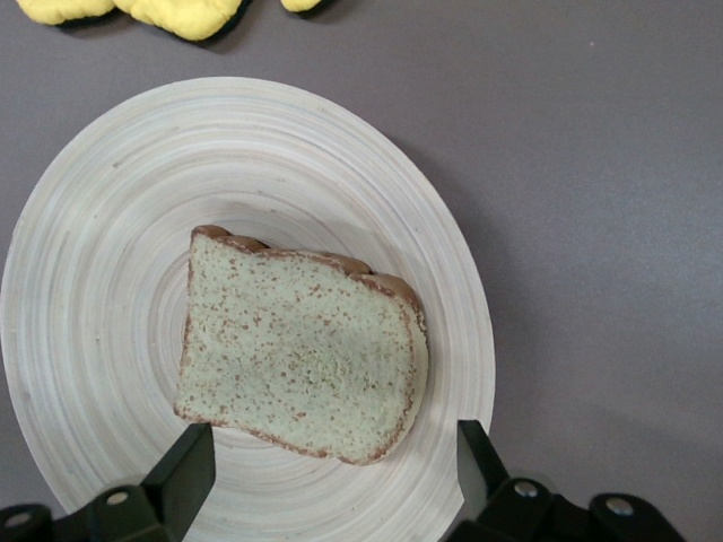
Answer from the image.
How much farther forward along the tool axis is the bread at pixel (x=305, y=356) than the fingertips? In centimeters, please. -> About 7.2 centimeters, forward only.
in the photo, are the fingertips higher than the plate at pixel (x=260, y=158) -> No.
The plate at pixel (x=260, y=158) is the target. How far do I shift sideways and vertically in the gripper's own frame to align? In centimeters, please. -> Move 4.4 centimeters left and 11.2 centimeters up.
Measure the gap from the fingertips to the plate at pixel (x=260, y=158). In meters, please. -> About 0.148 meters straight-line.
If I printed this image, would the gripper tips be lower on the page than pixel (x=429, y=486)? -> No.
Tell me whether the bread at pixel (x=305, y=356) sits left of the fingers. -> yes
